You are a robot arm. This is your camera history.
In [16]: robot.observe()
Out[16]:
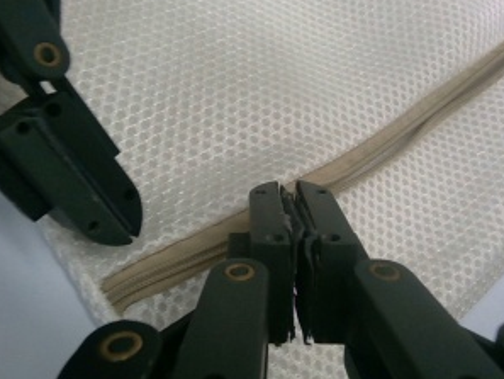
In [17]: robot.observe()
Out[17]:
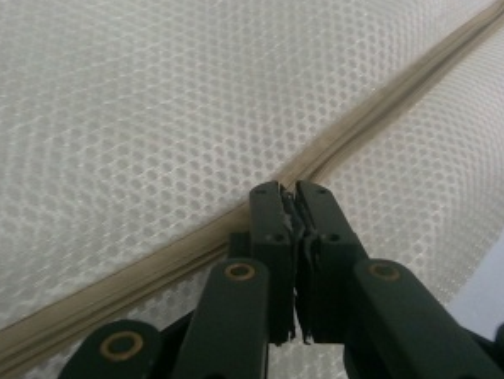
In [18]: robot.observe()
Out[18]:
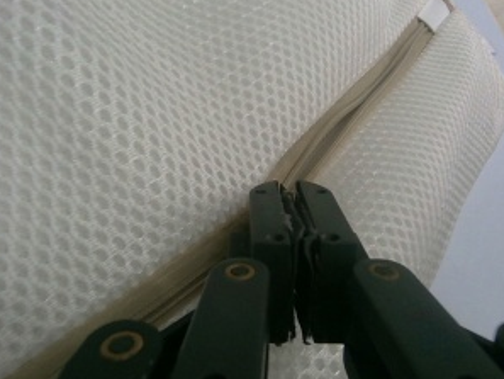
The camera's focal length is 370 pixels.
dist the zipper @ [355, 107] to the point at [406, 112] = 2.6 cm
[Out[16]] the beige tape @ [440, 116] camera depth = 15.3 cm
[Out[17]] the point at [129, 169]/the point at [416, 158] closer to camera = the point at [129, 169]
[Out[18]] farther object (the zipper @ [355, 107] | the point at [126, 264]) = the zipper @ [355, 107]
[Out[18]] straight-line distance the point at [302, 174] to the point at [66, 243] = 6.4 cm
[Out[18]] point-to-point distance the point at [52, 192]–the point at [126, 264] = 2.7 cm
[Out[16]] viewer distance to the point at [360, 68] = 15.0 cm
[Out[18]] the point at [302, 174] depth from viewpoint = 10.8 cm
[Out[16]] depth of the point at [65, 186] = 8.1 cm
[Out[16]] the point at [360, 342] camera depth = 6.8 cm
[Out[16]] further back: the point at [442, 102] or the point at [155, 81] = the point at [442, 102]
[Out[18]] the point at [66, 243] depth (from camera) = 8.1 cm
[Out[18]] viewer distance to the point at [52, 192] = 8.6 cm
